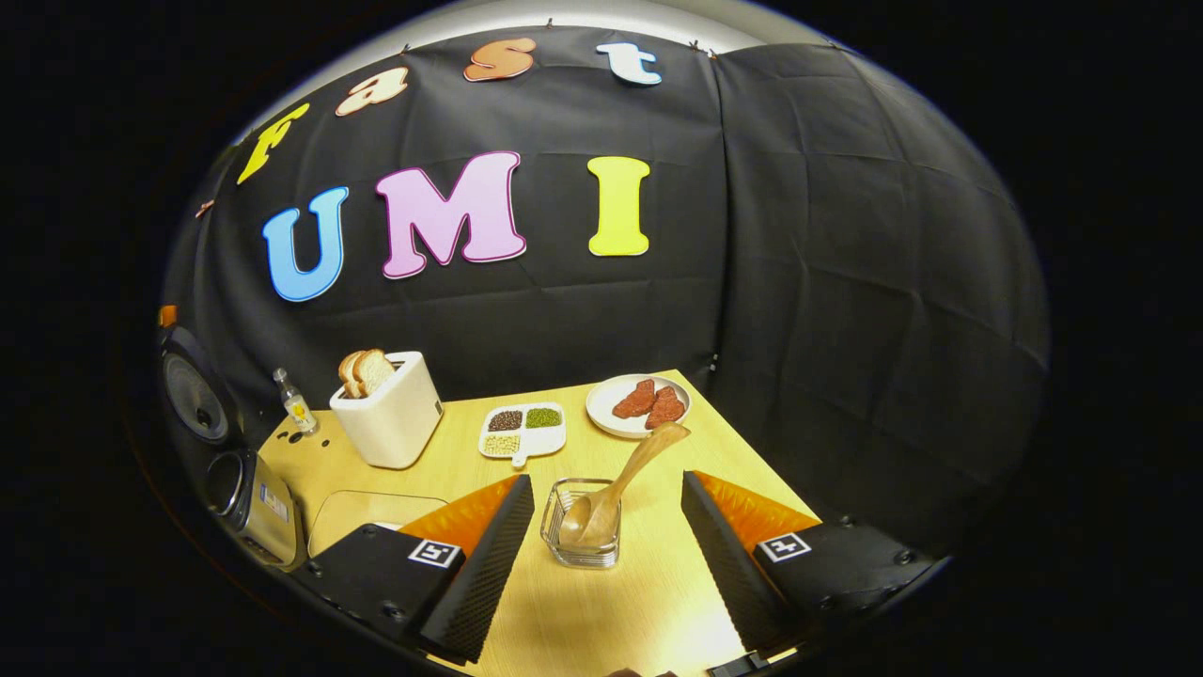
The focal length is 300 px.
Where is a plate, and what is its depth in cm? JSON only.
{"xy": [606, 414], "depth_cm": 55.4}
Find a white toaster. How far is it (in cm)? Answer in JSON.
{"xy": [390, 414], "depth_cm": 37.8}
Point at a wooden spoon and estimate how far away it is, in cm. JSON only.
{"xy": [639, 461], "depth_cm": 25.8}
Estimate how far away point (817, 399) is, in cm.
68.7
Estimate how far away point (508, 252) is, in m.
0.652
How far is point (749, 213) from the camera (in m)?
0.769
